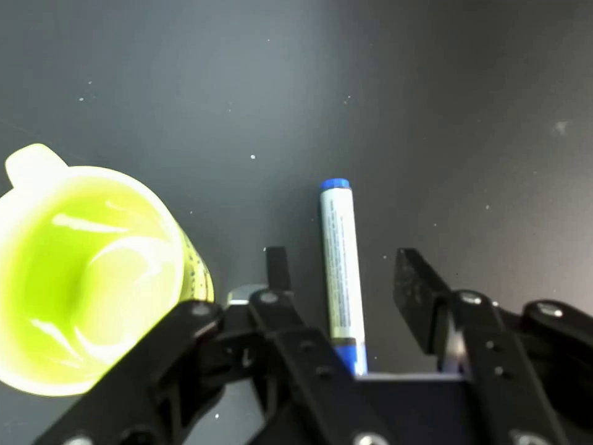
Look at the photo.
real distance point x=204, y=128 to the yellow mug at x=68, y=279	0.122 m
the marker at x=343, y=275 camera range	0.259 m
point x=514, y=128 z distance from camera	0.295 m
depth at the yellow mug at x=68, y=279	0.240 m
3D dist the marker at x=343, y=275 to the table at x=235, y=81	0.145 m
